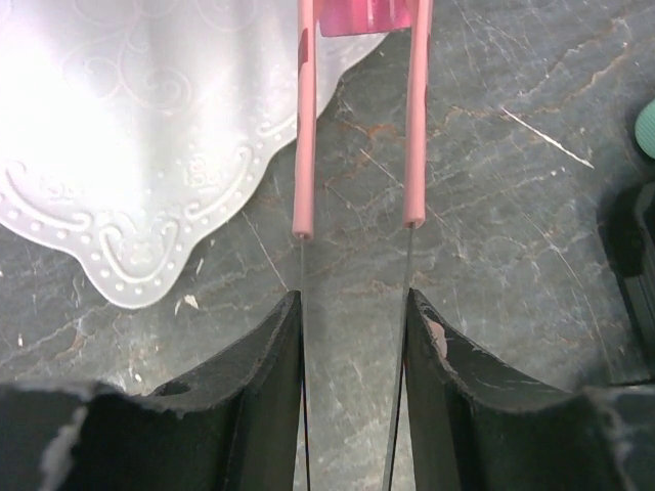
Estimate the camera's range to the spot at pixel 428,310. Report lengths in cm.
12.1 cm
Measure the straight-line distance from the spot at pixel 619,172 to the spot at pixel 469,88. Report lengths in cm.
10.8 cm
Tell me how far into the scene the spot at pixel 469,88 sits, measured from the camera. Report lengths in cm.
25.0 cm
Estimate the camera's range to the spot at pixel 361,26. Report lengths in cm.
15.1 cm
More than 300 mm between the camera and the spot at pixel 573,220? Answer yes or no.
no
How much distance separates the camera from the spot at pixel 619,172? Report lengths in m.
0.258 m
